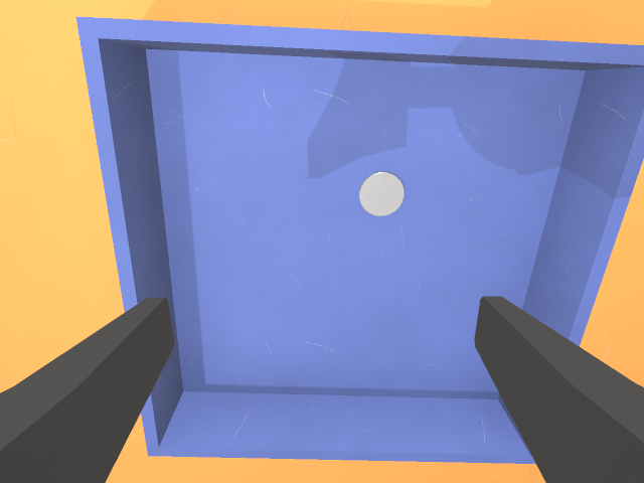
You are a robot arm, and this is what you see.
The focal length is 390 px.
I'd like to know which is nearer the camera: the tray located at (326, 276) or pixel (360, 51). Tell me briefly.
pixel (360, 51)

Has the coin located at (381, 193) got more than 0.26 m of space between it and the camera? Return a boolean.
False

How far back from the lens is pixel (614, 79)? Answer in a sentence.
It's roughly 0.169 m from the lens.

Compute the depth of pixel (360, 88) in camera coordinates. Tell me briefly.
Somewhere near 0.188 m.

